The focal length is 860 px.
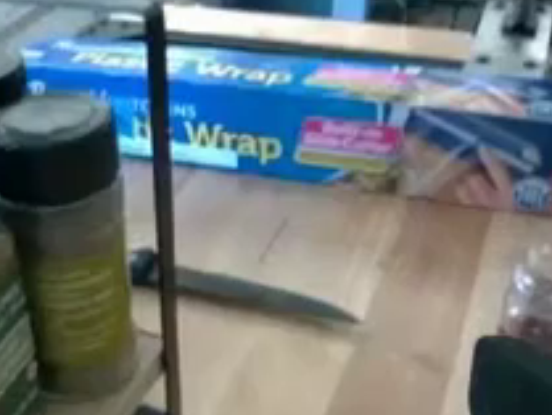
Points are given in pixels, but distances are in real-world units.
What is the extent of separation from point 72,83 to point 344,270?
221 millimetres

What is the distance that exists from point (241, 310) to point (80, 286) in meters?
0.161

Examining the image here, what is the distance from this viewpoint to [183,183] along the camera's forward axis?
529mm

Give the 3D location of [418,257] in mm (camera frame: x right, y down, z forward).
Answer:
(72, 27, 466)

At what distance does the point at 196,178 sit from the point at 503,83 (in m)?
0.184

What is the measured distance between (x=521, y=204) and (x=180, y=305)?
0.660 feet

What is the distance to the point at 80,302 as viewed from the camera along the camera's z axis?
0.273m

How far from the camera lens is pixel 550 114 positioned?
1.564ft

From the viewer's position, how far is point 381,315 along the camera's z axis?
42.4cm

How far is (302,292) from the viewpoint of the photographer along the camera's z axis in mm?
437

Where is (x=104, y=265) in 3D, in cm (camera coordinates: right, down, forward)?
(-5.6, 1.9, 27.4)

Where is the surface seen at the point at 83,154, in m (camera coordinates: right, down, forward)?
(-0.060, -0.016, 0.260)

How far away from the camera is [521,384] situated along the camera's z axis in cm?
9.9

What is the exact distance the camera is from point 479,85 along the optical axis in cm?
50.9

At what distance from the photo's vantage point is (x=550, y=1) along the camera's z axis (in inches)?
21.66

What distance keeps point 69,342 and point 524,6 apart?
50.9 centimetres

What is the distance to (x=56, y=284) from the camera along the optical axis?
267 millimetres

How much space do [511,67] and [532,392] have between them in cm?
54.5
